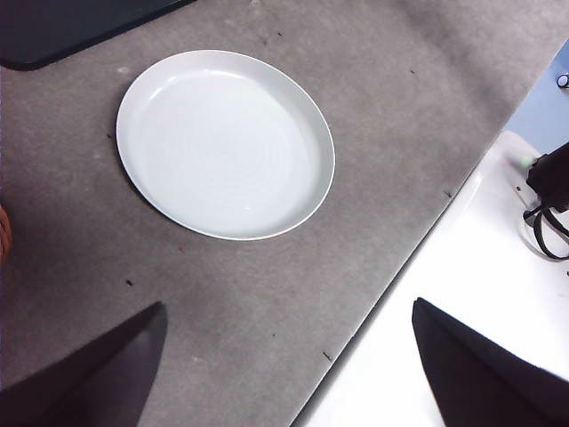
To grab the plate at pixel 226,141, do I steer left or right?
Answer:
Left.
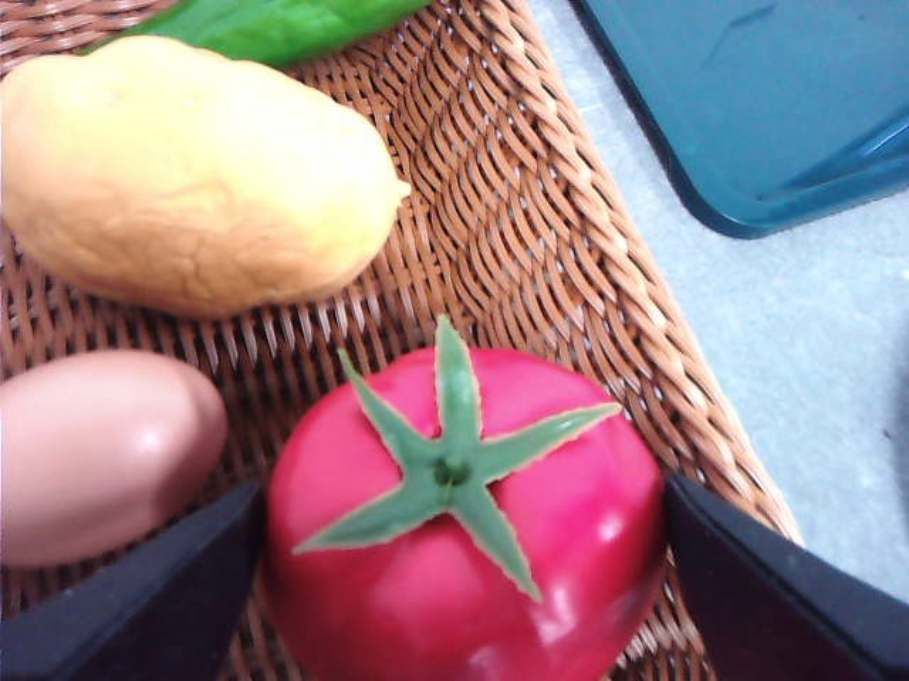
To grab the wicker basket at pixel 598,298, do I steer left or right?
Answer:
Right.
